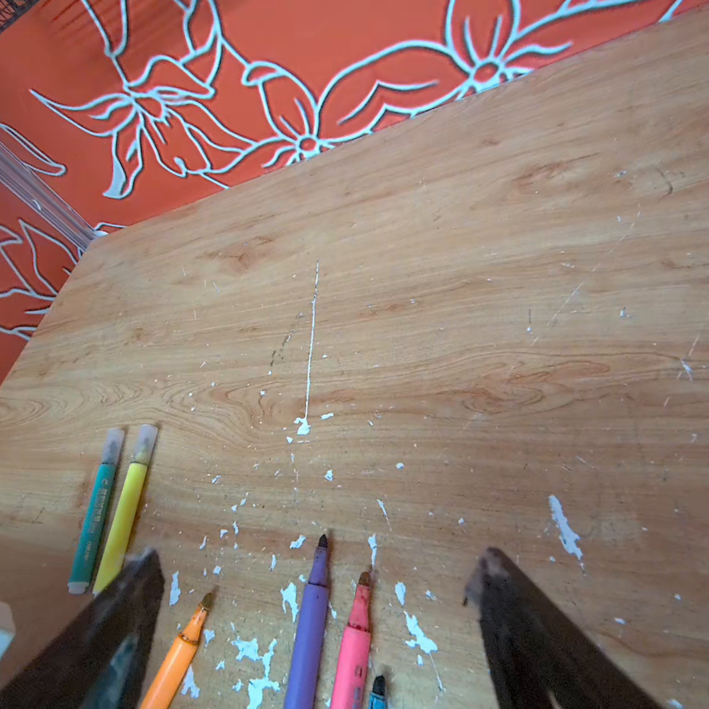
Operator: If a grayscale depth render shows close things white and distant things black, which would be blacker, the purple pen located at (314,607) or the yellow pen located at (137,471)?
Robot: the yellow pen
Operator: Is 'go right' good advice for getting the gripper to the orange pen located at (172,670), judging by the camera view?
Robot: no
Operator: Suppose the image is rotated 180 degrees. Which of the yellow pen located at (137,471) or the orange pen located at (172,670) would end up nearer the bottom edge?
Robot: the yellow pen
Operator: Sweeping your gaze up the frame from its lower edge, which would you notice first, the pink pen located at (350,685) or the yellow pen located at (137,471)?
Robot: the pink pen
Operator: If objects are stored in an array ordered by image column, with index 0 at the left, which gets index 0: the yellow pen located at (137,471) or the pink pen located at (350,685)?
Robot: the yellow pen
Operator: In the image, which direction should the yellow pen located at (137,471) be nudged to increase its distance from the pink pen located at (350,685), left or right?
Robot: left
